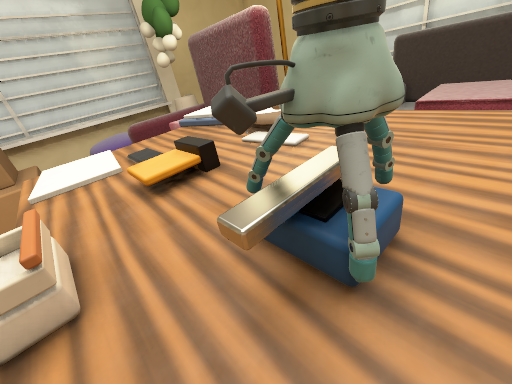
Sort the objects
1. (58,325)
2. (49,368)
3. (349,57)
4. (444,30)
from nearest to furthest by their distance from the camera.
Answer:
(349,57) → (49,368) → (58,325) → (444,30)

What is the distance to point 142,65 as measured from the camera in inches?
111.37

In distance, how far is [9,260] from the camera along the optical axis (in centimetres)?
26.2

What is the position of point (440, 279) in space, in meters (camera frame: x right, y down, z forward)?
(0.154, 0.073, 0.195)

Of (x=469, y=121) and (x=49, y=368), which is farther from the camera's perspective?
(x=469, y=121)

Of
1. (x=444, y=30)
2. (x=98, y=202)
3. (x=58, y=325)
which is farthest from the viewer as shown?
(x=444, y=30)

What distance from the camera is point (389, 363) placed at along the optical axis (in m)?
0.15

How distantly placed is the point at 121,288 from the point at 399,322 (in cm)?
26.5

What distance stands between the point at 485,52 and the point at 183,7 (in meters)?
3.19

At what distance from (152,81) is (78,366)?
11.007ft

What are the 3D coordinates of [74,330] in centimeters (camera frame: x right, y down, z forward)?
(-17.0, 13.0, 22.0)

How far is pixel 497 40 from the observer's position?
1395 millimetres

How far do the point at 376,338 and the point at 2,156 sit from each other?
2462 mm

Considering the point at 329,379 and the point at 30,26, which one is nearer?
the point at 329,379

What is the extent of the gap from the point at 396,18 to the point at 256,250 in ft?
9.91

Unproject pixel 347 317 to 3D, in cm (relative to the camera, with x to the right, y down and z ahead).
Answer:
(7.1, 9.8, 18.3)

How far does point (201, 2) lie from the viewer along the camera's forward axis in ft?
10.29

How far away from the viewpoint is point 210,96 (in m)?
2.18

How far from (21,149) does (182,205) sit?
9.790 ft

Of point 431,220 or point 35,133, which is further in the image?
point 35,133

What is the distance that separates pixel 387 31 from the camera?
7.852 ft

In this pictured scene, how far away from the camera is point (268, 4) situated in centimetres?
323.8

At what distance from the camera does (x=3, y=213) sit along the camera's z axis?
4.812ft
